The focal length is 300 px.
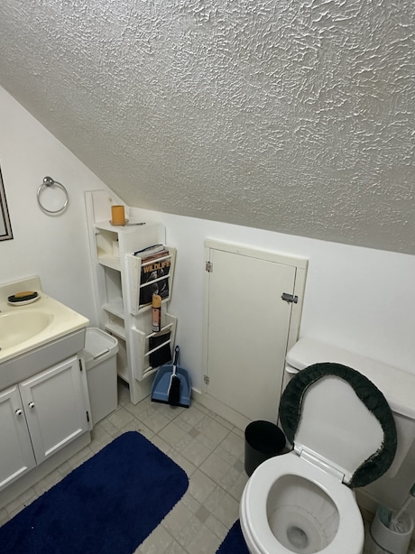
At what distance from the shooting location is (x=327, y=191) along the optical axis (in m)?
1.06

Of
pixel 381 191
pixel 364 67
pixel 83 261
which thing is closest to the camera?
pixel 364 67

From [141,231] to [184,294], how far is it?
50 cm

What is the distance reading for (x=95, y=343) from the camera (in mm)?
1890

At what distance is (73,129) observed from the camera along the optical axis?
4.53ft

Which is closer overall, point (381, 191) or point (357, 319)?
point (381, 191)

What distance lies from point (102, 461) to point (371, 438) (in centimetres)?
133

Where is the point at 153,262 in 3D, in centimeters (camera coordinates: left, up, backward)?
(33, 9, -174)

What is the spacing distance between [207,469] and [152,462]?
0.30m

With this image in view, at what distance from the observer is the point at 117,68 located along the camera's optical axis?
890 millimetres

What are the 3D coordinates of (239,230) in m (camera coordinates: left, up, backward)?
(-0.16, 0.25, -1.59)

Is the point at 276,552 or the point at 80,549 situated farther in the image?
the point at 80,549

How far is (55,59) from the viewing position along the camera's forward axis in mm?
964

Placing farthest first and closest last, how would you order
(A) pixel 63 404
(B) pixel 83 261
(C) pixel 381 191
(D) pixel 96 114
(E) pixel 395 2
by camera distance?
(B) pixel 83 261 > (A) pixel 63 404 > (D) pixel 96 114 > (C) pixel 381 191 > (E) pixel 395 2

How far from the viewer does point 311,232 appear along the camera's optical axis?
1348mm

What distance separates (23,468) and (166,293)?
1.16 metres

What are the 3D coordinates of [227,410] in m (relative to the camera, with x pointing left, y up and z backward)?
(-0.11, -0.85, -1.93)

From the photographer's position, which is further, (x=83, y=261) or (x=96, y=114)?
(x=83, y=261)

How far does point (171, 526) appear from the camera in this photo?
137cm

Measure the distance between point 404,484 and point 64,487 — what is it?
5.23 feet

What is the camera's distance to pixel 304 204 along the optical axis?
3.88 ft

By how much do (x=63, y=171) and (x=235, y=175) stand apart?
1077 mm

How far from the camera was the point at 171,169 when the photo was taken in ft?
4.35
